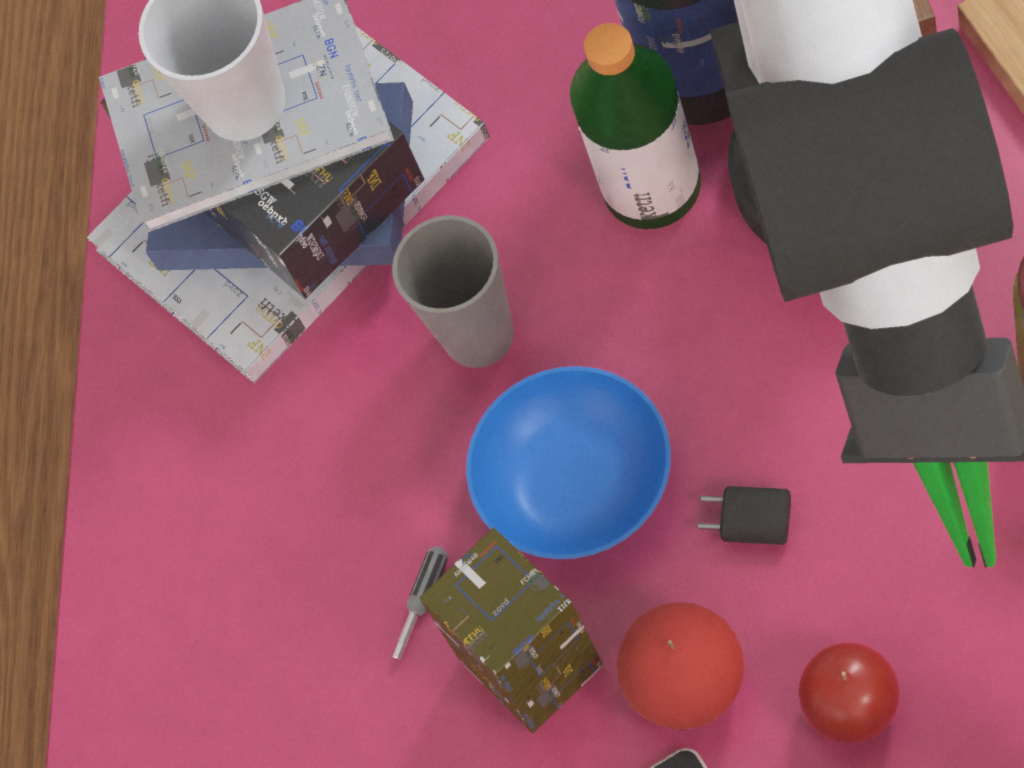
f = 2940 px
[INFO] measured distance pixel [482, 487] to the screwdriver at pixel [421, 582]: 0.07 m.
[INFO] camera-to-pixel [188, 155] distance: 1.93 m.
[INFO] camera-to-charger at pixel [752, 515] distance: 1.88 m.
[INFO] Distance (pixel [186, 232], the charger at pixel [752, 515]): 0.44 m.
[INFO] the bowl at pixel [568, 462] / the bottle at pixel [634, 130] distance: 0.23 m.
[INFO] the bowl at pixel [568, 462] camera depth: 1.93 m.
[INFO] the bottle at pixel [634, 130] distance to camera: 1.87 m.
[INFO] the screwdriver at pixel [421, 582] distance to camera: 1.91 m.
